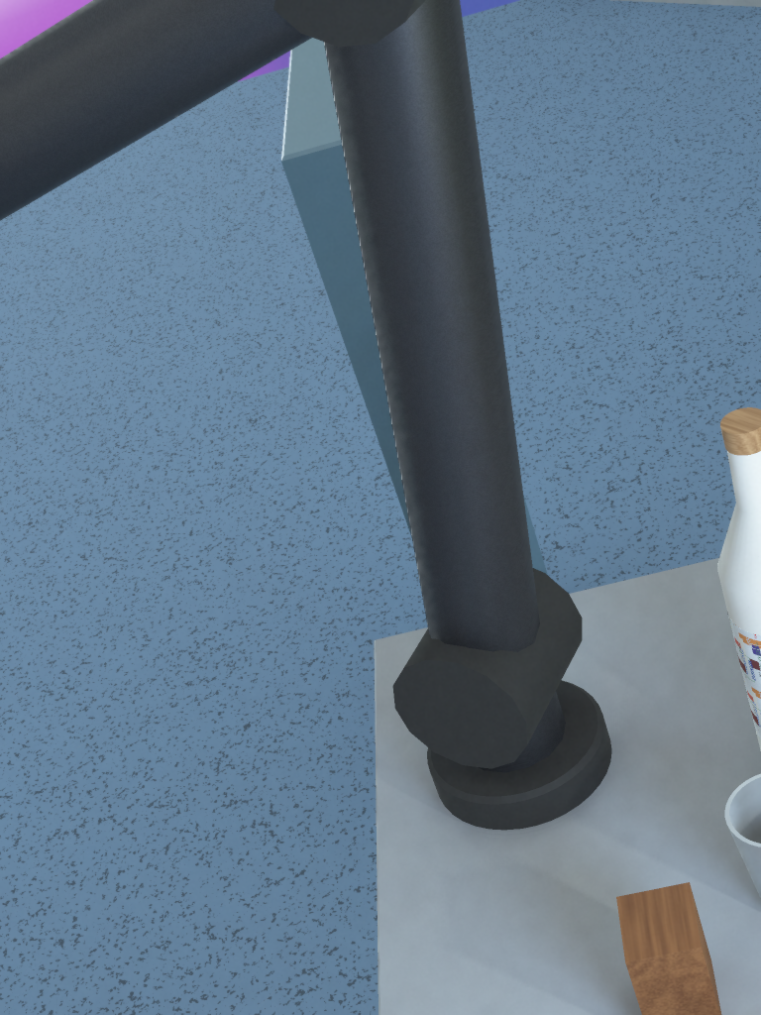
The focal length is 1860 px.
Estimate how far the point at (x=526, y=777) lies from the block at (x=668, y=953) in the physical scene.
roughly 0.25 metres
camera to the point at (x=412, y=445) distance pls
roughly 1.23 metres
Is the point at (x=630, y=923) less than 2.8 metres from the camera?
yes
